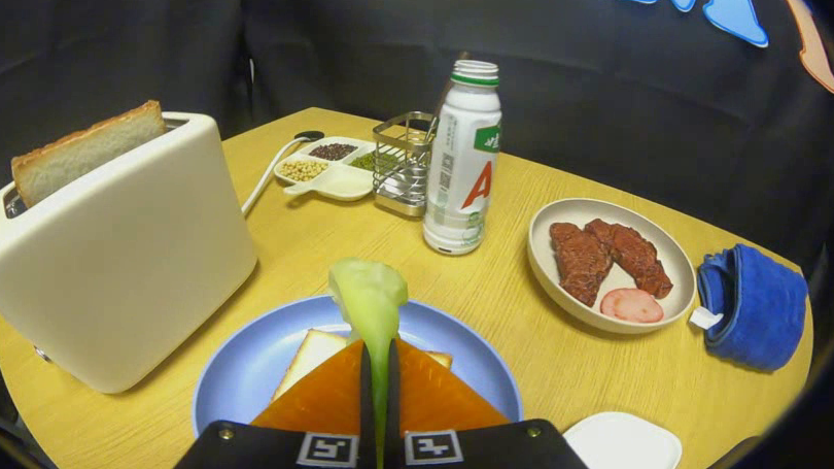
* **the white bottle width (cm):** 5.7
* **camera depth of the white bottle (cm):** 26.4
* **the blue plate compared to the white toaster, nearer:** white toaster
